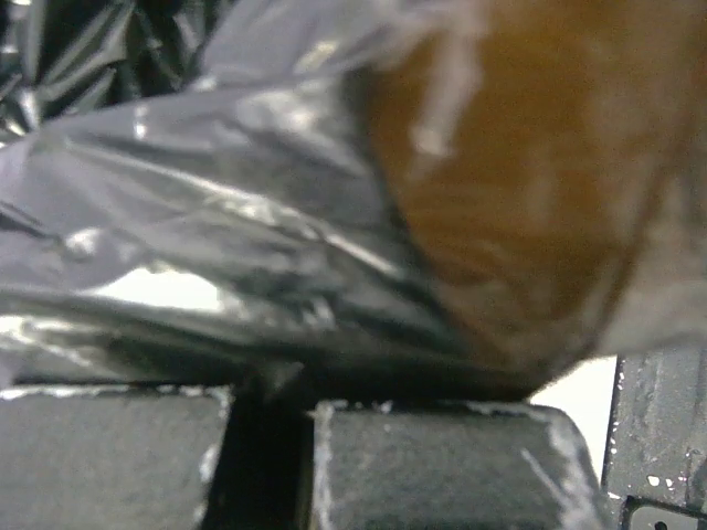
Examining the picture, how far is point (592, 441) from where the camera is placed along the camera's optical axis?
255mm

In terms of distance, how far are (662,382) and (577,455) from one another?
27.9 cm

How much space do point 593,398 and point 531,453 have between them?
0.27 meters

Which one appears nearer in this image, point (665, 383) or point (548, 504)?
point (548, 504)

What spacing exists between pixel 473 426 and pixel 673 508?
0.29 metres

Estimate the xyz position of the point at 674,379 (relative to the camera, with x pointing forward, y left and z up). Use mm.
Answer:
(249, -188, -65)

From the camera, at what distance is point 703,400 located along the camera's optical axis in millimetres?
244

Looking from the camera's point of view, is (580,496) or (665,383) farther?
(665,383)

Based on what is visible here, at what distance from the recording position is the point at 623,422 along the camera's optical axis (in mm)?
252

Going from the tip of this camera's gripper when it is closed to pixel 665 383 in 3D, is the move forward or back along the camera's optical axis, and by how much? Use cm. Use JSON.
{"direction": "forward", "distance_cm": 10.0}

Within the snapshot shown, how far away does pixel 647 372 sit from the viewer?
0.25 m

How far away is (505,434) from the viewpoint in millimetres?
33

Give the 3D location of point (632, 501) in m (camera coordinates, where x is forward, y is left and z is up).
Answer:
(0.245, -0.161, -0.134)

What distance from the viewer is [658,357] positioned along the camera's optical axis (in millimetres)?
252

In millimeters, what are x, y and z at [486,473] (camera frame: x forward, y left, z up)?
(31, -10, -15)

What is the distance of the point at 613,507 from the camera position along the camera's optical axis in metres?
0.25

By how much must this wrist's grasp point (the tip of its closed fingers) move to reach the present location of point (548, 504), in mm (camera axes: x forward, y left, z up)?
(-120, -19, 1)

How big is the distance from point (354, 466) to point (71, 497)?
20 mm

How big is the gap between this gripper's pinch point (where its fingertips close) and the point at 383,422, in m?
0.12

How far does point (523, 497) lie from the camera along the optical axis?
0.098 feet

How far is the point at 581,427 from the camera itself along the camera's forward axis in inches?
10.13
